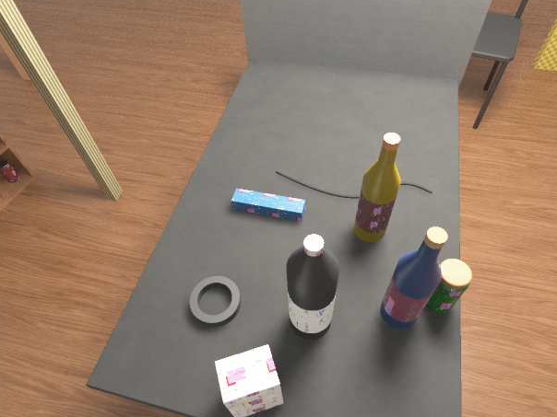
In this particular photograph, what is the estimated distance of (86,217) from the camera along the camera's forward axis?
6.745ft

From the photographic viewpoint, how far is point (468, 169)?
6.976 ft

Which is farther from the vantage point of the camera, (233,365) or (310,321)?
(310,321)

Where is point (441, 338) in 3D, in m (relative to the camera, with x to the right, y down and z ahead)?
(0.331, 0.265, 0.807)

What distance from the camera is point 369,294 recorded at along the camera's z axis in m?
0.872

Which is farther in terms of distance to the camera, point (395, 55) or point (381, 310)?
point (395, 55)

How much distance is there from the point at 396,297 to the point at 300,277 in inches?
8.70

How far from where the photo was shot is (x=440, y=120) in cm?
119.3

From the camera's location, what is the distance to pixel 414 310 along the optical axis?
74.4 centimetres

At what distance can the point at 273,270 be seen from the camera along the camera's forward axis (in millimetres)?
918

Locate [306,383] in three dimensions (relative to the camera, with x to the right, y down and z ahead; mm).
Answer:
(54, 341, 767)

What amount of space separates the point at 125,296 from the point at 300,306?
1324mm

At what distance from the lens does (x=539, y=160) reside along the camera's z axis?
2.141 metres

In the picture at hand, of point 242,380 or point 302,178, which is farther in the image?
point 302,178

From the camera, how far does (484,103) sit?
2.170m

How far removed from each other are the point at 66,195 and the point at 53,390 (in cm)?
103.3

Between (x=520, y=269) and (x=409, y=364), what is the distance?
1281 mm
